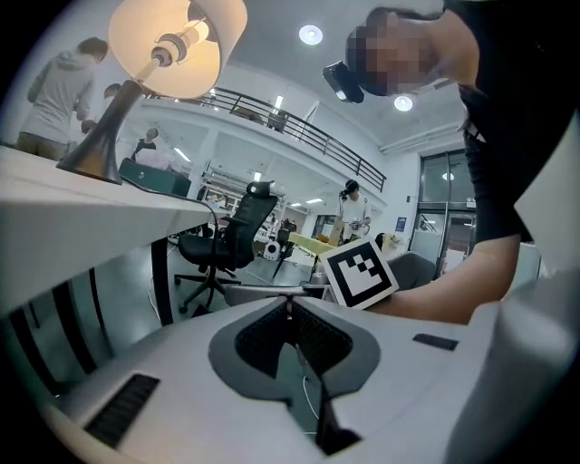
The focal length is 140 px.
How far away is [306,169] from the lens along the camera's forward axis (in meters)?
3.245

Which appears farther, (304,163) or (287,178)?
(287,178)

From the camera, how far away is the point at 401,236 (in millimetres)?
3330

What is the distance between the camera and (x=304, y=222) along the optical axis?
26.246 ft

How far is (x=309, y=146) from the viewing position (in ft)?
10.690

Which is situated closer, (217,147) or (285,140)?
(285,140)

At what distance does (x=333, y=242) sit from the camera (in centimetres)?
134.3

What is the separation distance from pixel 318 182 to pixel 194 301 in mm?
4065

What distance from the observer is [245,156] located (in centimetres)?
356.6

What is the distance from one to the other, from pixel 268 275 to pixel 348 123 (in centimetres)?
508.1

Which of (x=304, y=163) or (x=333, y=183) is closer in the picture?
(x=304, y=163)

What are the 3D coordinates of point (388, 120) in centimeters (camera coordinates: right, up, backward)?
(354.0, 399.5, -346.6)

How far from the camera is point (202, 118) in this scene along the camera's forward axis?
216.0 centimetres

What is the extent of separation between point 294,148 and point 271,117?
4.007 ft

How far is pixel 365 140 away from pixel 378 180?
1.481m

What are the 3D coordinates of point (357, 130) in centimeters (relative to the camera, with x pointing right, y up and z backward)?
(231.1, 342.0, -378.1)

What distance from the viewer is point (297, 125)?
3016mm

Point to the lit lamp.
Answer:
(177, 41)
